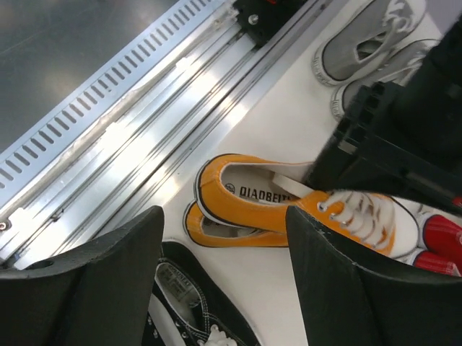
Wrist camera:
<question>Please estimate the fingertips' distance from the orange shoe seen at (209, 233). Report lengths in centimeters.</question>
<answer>17.2 centimeters.</answer>
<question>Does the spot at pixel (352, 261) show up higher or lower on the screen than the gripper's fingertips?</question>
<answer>In the image, the spot at pixel (352, 261) appears lower than the gripper's fingertips.</answer>
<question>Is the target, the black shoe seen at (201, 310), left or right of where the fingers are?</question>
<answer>Left for the black shoe seen at (201, 310).</answer>
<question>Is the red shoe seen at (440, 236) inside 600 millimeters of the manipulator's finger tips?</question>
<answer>Yes</answer>
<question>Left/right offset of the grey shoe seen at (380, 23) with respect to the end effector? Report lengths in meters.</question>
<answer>Close to 0.216 meters right.</answer>
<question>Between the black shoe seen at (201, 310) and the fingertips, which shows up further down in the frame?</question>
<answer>In the frame, the black shoe seen at (201, 310) appears further down.</answer>
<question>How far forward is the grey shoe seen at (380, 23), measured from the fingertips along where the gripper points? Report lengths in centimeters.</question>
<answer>Approx. 33.7 centimeters.</answer>
